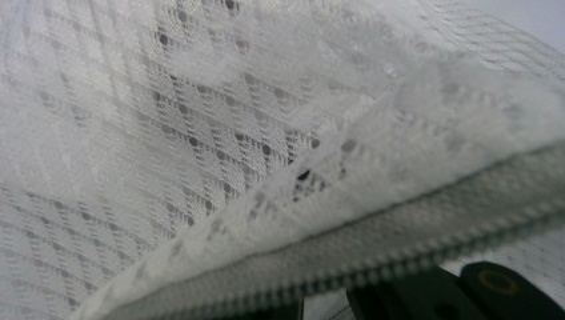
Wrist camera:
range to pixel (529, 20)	21.8 cm
